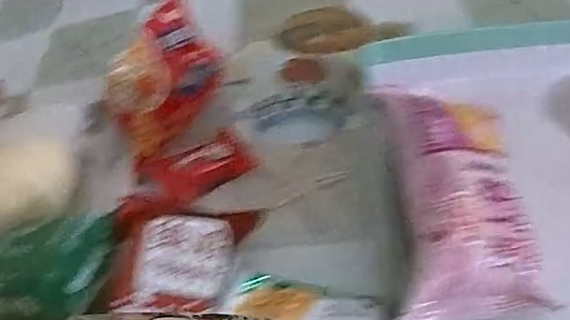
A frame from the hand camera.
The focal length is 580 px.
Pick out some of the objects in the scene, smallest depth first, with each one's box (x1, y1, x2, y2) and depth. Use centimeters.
- red candy wrapper: [102, 196, 262, 313]; 22.6 cm
- red candy wrapper: [139, 129, 257, 204]; 26.3 cm

